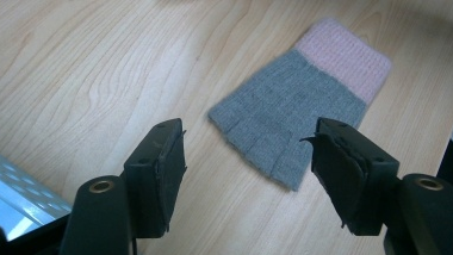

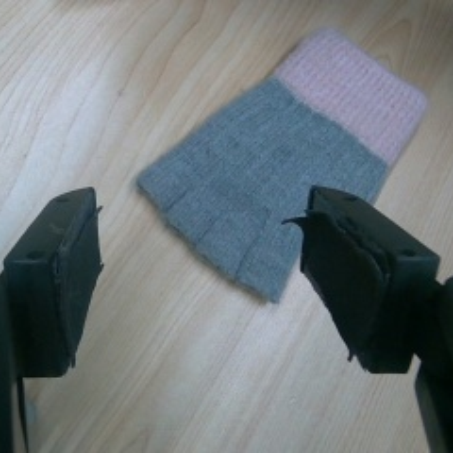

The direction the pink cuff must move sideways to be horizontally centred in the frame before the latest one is left.
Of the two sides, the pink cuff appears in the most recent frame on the right.
